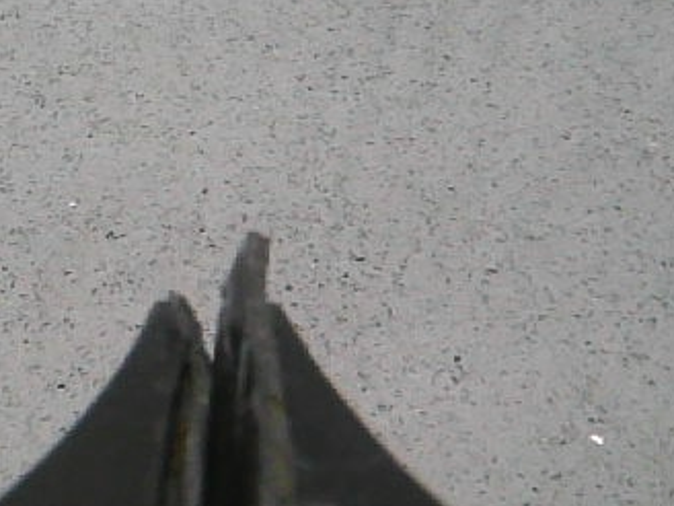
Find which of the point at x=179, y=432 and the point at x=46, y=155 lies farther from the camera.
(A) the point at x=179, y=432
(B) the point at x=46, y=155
B
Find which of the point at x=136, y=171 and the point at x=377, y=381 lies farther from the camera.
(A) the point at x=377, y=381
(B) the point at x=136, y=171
B
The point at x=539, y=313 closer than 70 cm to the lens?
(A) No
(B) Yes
B
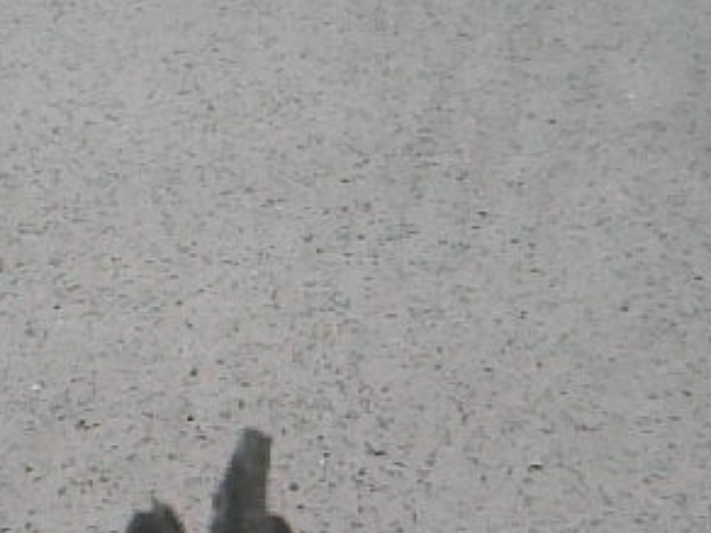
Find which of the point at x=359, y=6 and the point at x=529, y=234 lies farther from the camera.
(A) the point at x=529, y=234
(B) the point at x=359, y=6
B
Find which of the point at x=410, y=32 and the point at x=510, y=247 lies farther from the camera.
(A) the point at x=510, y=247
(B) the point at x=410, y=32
B
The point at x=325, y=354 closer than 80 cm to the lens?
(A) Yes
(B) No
A
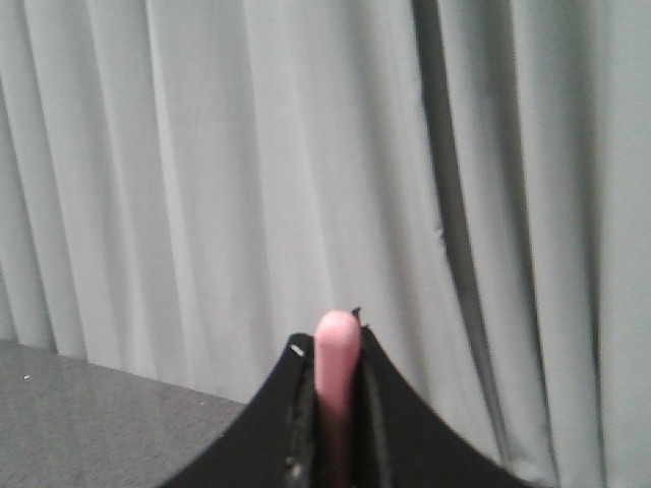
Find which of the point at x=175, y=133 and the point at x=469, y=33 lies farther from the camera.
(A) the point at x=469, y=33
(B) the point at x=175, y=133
B
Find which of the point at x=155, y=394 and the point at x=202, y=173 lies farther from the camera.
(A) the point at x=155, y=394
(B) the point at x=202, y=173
A
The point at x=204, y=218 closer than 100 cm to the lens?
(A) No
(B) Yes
B
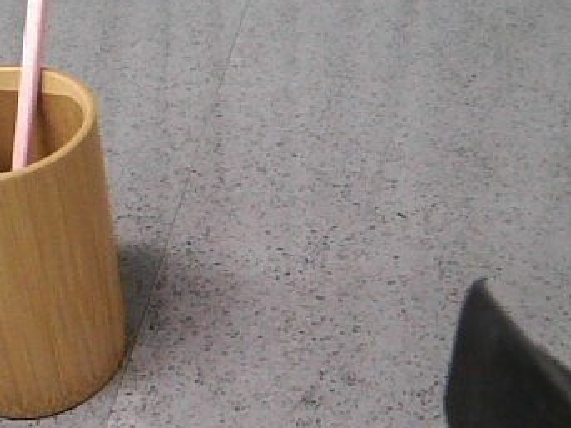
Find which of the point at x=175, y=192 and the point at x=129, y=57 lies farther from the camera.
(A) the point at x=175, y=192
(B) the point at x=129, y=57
B
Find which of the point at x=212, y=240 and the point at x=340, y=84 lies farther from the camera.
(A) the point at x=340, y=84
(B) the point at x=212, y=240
A
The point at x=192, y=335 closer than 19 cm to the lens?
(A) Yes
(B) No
B
